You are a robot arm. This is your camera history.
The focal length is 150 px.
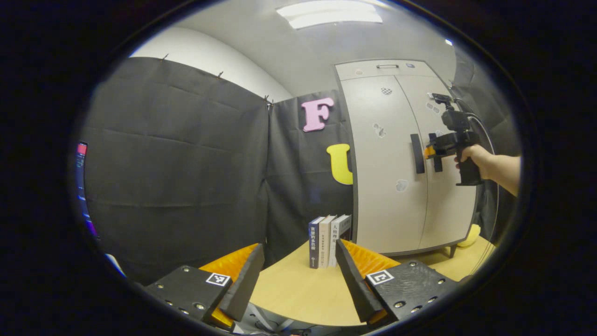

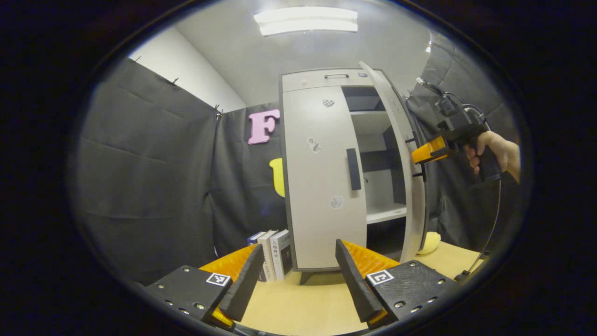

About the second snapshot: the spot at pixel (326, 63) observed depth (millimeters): 1786
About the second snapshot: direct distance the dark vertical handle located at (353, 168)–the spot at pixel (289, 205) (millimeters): 263
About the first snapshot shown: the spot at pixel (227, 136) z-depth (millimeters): 919
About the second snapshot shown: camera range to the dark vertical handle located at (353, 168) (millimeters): 458
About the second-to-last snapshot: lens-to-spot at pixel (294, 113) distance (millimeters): 1292
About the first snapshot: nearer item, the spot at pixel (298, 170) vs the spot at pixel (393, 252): spot at pixel (393, 252)
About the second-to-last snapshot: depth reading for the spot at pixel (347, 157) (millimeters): 1047
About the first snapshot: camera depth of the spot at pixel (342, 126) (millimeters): 1125
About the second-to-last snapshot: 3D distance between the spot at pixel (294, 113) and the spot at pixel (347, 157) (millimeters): 676
